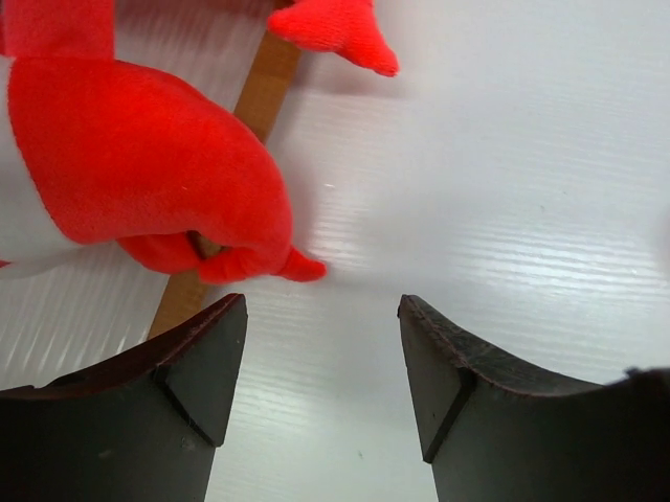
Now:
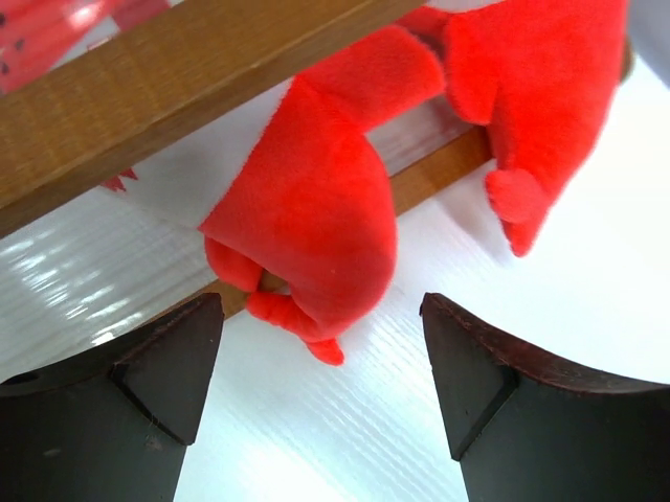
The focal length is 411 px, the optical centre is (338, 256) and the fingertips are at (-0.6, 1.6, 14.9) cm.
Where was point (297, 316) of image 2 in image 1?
[246, 258]
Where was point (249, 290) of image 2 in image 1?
[193, 264]
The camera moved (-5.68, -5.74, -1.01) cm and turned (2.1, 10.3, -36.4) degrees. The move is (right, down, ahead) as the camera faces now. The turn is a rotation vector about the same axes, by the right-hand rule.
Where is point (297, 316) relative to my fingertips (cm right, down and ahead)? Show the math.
Same point in image 1: (246, 258)
Lens distortion: small
With the camera's turn undone = (246, 258) rotated by (-2.1, -10.3, 36.4) degrees = (183, 191)
Disparity in y = 191 - 316 = -125 px
Pixels from centre = 191 - 256 = -65 px
Depth = (focal length · move down - pixels from centre · move ahead) / disparity = (411 · (-5.74) - (-65) · (-1.01)) / (-125) = (-2359.14 - 65.65) / (-125) = -2424.79 / (-125) = 19.4 cm
Right of the camera = (x - centre x) · depth / focal length = (297 - 338) · 19.4 / 411 = -1.9 cm
Down from the camera = (y - centre y) · depth / focal length = (316 - 256) · 19.4 / 411 = 2.8 cm
Offset = (right, down, depth) - fingertips = (-1.9, 2.8, 19.4) - (-0.6, 1.6, 14.9) = (-1.3, 1.2, 4.5) cm
Between the fingers? no
